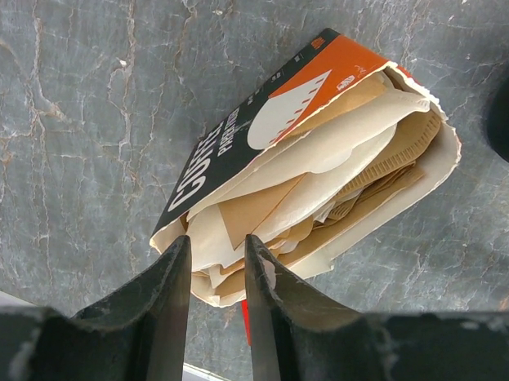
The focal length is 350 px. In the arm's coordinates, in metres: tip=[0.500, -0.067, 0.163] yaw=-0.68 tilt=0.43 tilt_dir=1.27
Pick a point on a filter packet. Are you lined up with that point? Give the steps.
Filter packet: at (302, 163)
Spot straight below the gripper: (222, 221)
Error right in the picture ~ 0.034 m
Error up in the picture ~ 0.030 m
Picture right, in the arm's axes = (cos(yaw), sin(yaw)) = (cos(-0.68), sin(-0.68)) = (0.778, -0.629)
Picture up, in the arm's axes = (-sin(yaw), cos(yaw)) = (0.629, 0.778)
Move = error right * picture right + error up * picture up = 0.034 * (0.778, -0.629) + 0.030 * (0.629, 0.778) = (0.045, 0.002) m
Goal = tip + move = (0.500, -0.067) + (0.045, 0.002) = (0.545, -0.065) m
Length of the move = sqrt(0.045**2 + 0.002**2) = 0.045 m
Lined up (within 0.02 m)? 0.045 >= 0.02, so no
